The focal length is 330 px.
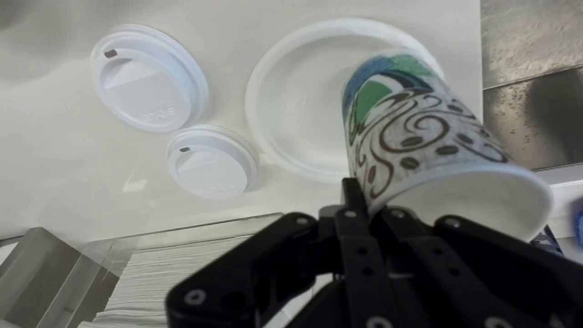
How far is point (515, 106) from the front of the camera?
0.385m

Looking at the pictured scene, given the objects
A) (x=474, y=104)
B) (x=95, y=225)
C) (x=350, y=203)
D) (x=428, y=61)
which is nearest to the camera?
(x=350, y=203)

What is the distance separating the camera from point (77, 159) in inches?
13.49

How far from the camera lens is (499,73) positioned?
1.321 feet

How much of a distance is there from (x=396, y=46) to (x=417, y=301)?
172 millimetres

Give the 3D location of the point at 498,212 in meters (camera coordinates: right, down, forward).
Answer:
(0.097, 0.022, 0.158)

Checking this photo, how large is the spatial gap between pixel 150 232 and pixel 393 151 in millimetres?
378

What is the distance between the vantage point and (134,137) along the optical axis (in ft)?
1.020

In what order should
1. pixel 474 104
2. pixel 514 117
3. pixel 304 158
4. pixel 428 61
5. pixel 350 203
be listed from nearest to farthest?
pixel 350 203 < pixel 428 61 < pixel 474 104 < pixel 304 158 < pixel 514 117

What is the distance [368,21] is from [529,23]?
0.267 meters

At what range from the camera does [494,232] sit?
0.381ft

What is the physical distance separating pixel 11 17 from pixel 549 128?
0.484 metres

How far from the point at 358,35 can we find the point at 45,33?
0.226 metres

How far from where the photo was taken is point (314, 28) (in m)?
0.210

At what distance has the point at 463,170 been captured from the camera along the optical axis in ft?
0.387

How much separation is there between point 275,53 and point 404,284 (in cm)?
17.5

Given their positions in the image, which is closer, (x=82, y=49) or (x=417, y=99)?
(x=417, y=99)

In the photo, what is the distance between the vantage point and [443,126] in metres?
0.137

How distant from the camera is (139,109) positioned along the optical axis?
0.265 meters

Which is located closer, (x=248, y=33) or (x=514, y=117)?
(x=248, y=33)

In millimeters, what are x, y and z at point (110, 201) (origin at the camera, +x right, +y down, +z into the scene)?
(-214, 42, 389)

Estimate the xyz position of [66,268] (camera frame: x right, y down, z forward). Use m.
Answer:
(-0.322, 0.146, 0.473)

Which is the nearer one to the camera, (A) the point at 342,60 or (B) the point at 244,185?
(A) the point at 342,60
